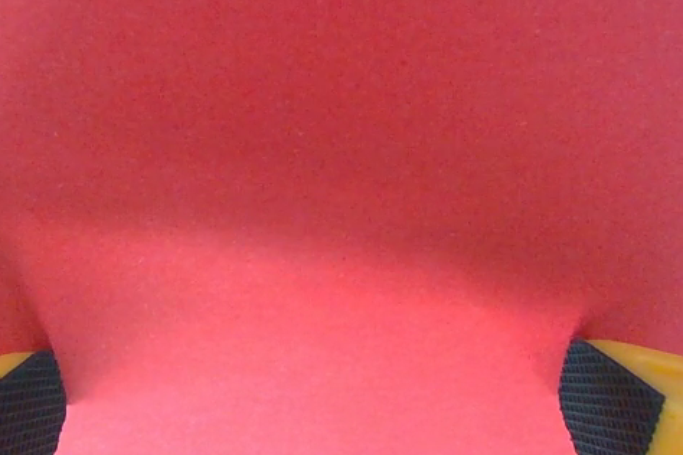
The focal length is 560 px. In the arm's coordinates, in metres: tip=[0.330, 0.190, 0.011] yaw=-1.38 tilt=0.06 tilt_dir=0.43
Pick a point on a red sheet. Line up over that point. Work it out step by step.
Red sheet: at (294, 118)
Where the gripper would land: (310, 362)
Gap right in the image ≈ -0.002 m
Gap up in the image ≈ 0.044 m
Image right, in the arm's axes = (cos(yaw), sin(yaw)) = (cos(-1.38), sin(-1.38)) = (0.190, -0.982)
Image up, in the arm's axes = (-sin(yaw), cos(yaw)) = (0.982, 0.190)
Move = gap right × image right + gap up × image up = -0.002 × (0.190, -0.982) + 0.044 × (0.982, 0.190) = (0.043, 0.010) m
Target = tip + move = (0.330, 0.190) + (0.043, 0.010) = (0.373, 0.200) m
Distance to move = √(0.043² + 0.010²) = 0.044 m
Lined up before moving (within 0.02 m)? 0.044 ≥ 0.02, so no
